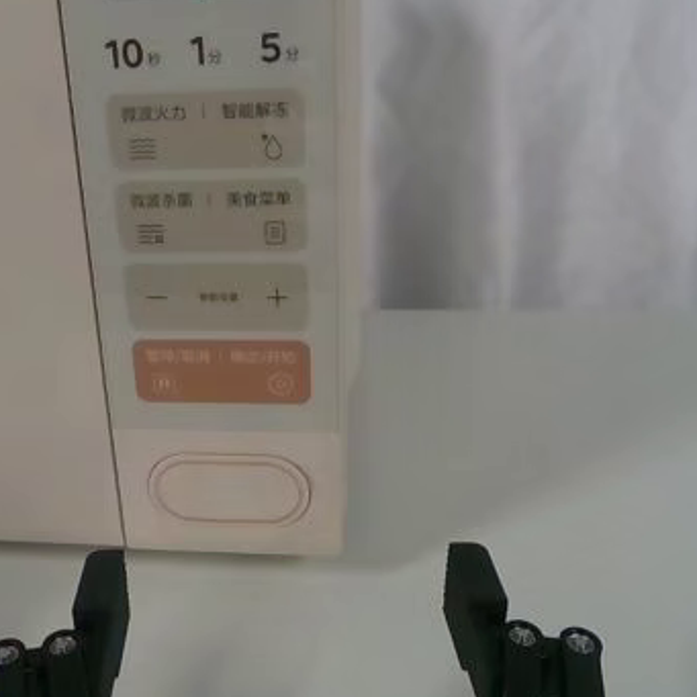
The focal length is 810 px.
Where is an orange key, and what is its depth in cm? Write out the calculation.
Pixel: (223, 373)
Edge pixels: (135, 372), (311, 372)
Size in pixels = 311 − 135 = 176 px
True size ≈ 5.9 cm
Distance from the camera = focal length × true size / size in pixels = 810 × 5.9 / 176 = 27.2 cm
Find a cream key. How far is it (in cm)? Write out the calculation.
Pixel: (209, 199)
Edge pixels: (121, 215), (305, 215)
Size in pixels = 305 − 121 = 184 px
True size ≈ 5.7 cm
Distance from the camera = focal length × true size / size in pixels = 810 × 5.7 / 184 = 25.1 cm
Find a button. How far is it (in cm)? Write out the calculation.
Pixel: (231, 491)
Edge pixels: (150, 486), (309, 490)
Size in pixels = √((309 − 150)² + (490 − 486)²) = 159 px
True size ≈ 5.7 cm
Distance from the camera = focal length × true size / size in pixels = 810 × 5.7 / 159 = 29.0 cm
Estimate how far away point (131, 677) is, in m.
0.261
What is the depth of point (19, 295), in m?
0.266
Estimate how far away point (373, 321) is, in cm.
51.5
